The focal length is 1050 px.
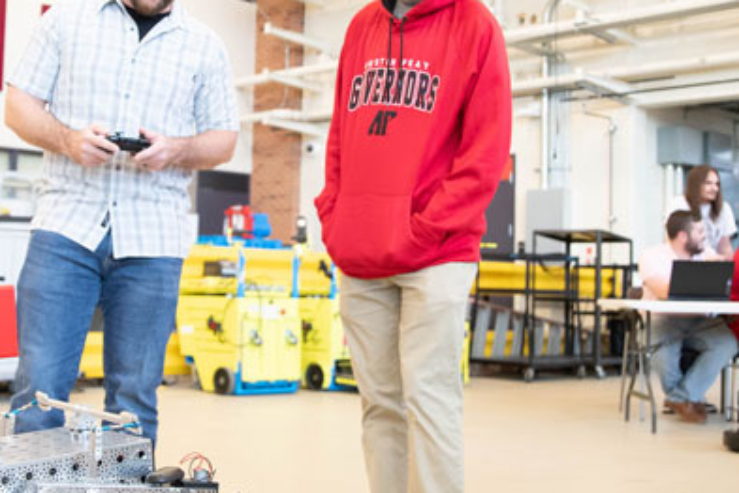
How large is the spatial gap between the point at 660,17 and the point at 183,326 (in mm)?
5308

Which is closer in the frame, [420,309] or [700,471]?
[420,309]

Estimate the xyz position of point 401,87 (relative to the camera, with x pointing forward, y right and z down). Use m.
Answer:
(2.20, 0.06, -0.33)

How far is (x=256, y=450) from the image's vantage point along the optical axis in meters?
4.13

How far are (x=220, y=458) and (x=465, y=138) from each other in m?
2.15

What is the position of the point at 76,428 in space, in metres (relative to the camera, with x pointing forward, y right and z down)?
(1.38, -0.39, 0.24)

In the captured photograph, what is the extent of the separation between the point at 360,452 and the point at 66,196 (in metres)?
2.47

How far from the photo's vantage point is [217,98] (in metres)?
2.22

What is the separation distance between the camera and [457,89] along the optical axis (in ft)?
7.16

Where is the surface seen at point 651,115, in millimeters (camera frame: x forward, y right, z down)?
(10692, 2771, -1301)

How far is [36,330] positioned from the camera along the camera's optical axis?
6.56 ft

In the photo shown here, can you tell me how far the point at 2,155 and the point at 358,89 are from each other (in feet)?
32.1

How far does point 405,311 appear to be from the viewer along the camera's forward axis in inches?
86.5

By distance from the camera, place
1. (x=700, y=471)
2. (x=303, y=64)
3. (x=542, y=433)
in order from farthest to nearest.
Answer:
(x=303, y=64), (x=542, y=433), (x=700, y=471)

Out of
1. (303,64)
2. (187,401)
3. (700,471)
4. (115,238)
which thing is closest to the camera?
(115,238)

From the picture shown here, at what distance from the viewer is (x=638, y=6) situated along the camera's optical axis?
1007cm

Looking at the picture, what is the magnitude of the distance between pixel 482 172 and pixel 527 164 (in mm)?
9086

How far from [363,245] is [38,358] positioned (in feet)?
2.28

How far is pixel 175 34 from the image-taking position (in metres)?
2.14

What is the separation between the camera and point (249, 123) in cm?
1314

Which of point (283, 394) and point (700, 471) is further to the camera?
point (283, 394)

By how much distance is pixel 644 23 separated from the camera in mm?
10068

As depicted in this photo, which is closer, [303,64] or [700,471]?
[700,471]
